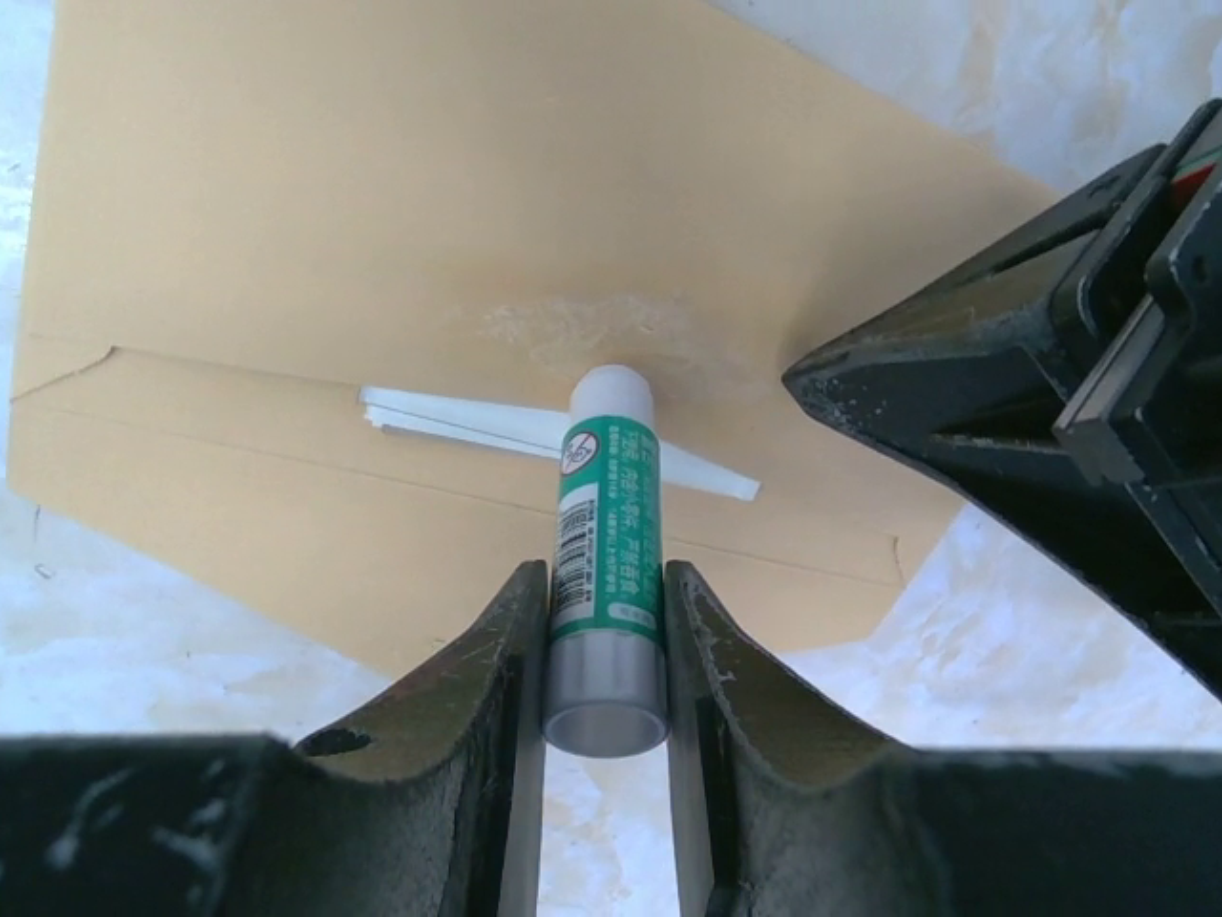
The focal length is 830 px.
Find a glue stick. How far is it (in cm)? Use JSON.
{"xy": [606, 635], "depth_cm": 10.5}
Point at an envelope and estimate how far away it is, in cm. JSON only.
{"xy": [455, 199], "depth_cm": 15.2}
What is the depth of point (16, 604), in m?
0.172
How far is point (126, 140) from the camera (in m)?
0.134
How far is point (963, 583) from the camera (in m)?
0.248
